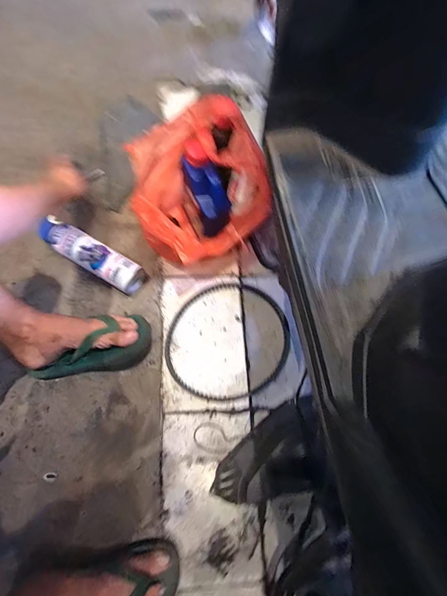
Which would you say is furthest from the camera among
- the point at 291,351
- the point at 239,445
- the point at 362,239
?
the point at 291,351

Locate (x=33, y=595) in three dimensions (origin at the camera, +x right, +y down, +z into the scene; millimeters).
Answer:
(-305, 477, 438)

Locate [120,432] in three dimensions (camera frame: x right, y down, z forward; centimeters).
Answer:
(-20.1, 26.1, 55.5)

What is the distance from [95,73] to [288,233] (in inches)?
33.80

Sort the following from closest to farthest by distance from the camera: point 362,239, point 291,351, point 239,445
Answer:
point 362,239, point 239,445, point 291,351

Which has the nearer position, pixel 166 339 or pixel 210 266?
pixel 166 339

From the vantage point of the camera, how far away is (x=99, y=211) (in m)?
0.695

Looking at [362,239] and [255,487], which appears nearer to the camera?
[362,239]

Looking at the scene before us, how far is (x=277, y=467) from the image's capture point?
0.515 meters

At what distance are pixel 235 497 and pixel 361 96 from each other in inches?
26.78

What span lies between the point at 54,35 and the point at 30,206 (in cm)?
86.7

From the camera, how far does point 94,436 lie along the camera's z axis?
54.8 centimetres

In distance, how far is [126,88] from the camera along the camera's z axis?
33.95 inches

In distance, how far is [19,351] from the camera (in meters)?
0.503

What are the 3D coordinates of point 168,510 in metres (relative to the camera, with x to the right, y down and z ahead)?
(-0.105, 0.400, 0.536)

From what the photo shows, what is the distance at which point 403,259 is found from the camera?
0.396 meters

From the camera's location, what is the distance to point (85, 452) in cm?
53.6

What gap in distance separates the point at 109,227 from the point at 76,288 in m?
0.163

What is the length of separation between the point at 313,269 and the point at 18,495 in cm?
62.7

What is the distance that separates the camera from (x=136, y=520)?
50.8cm

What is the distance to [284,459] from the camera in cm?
51.2

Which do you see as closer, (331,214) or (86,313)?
(331,214)

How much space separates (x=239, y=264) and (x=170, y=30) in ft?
2.649
